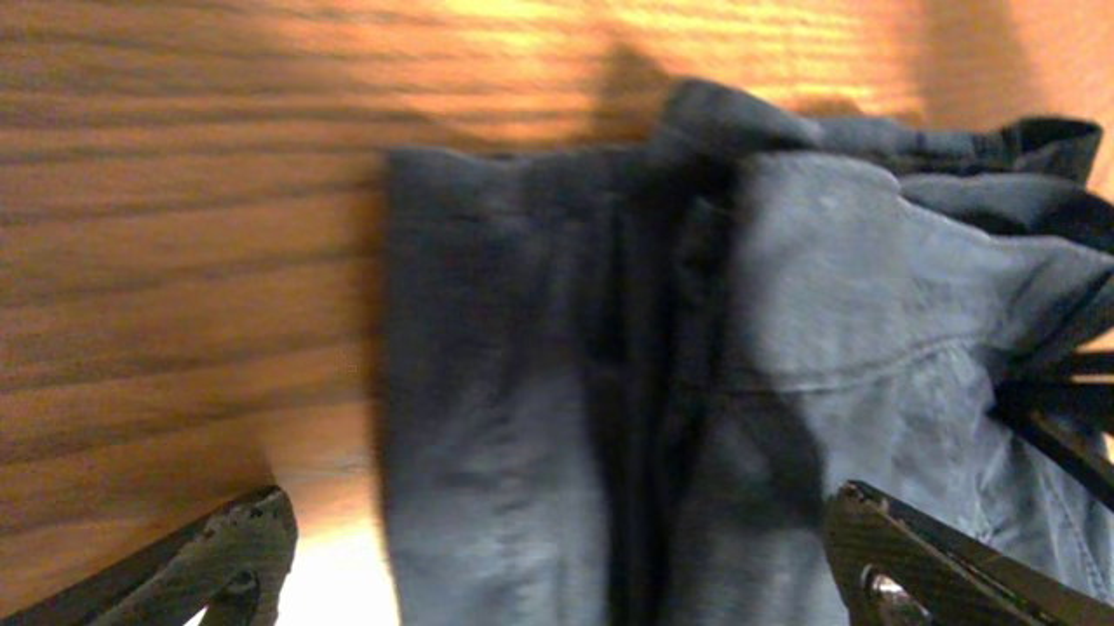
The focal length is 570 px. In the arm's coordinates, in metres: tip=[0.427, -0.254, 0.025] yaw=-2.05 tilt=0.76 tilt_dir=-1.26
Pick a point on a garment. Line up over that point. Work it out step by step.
Garment: pixel (794, 246)
Spot straight below the gripper: (488, 483)
Error right in the image ≈ 0.056 m
Error up in the image ≈ 0.051 m
Image right, in the arm's axes = (cos(yaw), sin(yaw)) = (cos(-2.05), sin(-2.05)) = (-0.461, -0.887)
Image up, in the arm's axes = (-sin(yaw), cos(yaw)) = (0.887, -0.461)
Move = error right * image right + error up * image up = 0.056 * (-0.461, -0.887) + 0.051 * (0.887, -0.461) = (0.019, -0.073) m
Target = tip + move = (0.427, -0.254) + (0.019, -0.073) = (0.446, -0.327) m
Length of the move = sqrt(0.019^2 + (-0.073)^2) = 0.075 m
Lined up before the move (within 0.02 m)? 0.075 >= 0.02, so no
